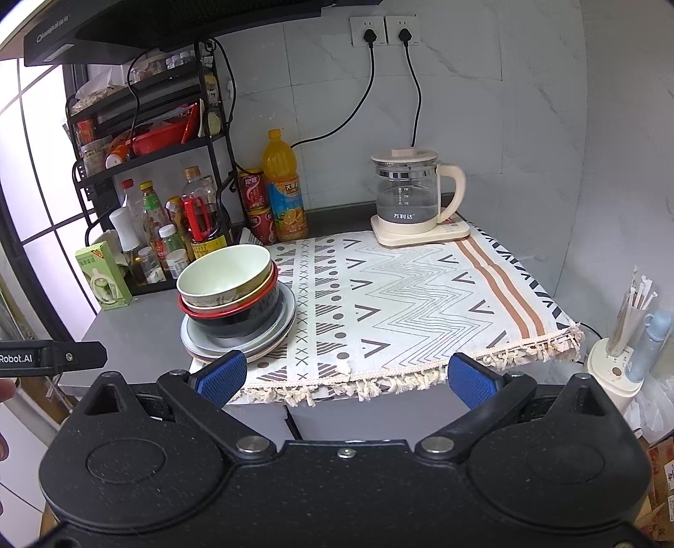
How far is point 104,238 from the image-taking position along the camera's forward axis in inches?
26.12

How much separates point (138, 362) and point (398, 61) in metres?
0.865

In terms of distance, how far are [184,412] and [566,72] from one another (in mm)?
1155

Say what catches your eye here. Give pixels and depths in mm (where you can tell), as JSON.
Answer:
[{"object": "glass kettle", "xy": [413, 198]}, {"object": "patterned cloth", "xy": [400, 304], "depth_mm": 526}, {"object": "red-rimmed black bowl", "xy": [236, 316], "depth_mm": 410}, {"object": "pale green bowl", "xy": [223, 270], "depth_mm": 501}, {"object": "chopstick holder", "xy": [619, 358]}]

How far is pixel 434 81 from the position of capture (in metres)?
0.664

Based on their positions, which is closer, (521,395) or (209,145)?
(521,395)

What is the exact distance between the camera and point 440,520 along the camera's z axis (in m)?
0.037

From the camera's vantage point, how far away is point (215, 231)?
61.8 centimetres

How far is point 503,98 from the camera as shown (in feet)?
2.280

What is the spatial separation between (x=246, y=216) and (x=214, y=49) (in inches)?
17.36

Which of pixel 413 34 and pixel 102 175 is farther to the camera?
pixel 413 34

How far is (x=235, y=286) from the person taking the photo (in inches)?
15.30

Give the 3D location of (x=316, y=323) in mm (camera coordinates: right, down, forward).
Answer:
(-48, 73, 509)

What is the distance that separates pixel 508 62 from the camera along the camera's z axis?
63.4 cm

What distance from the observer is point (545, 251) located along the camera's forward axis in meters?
0.998

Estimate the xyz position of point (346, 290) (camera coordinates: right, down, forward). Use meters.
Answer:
(0.001, 0.021, 0.574)

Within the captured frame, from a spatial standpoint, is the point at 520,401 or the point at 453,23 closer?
the point at 520,401

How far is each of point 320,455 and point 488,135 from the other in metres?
0.922
